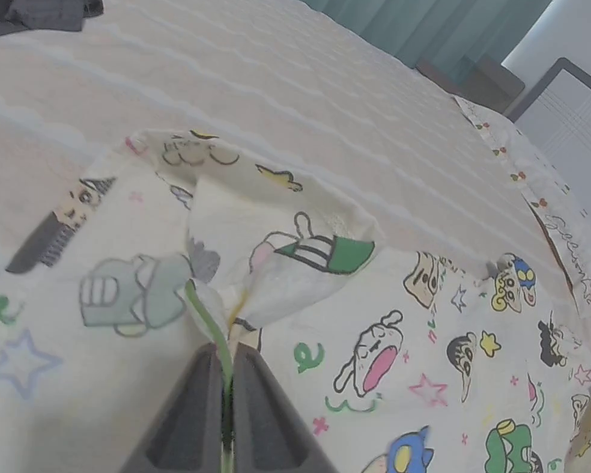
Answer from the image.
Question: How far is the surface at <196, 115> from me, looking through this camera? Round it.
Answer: About 8 in

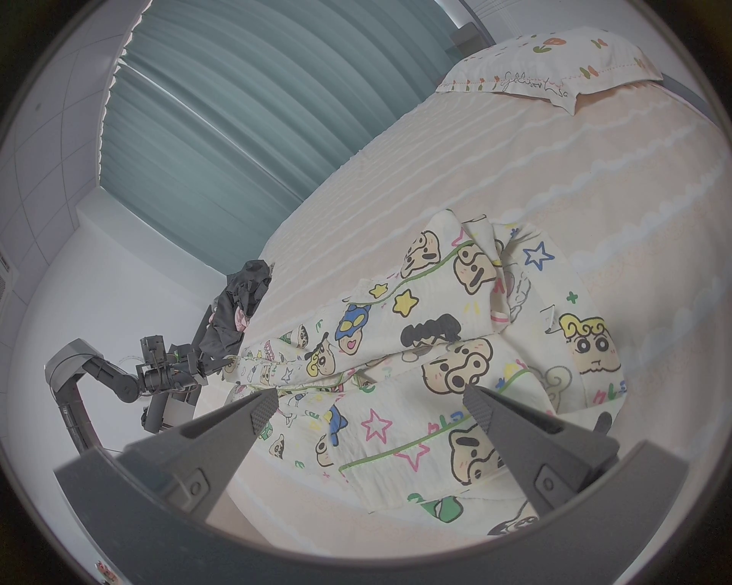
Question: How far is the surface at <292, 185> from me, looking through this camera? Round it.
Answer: About 56 in

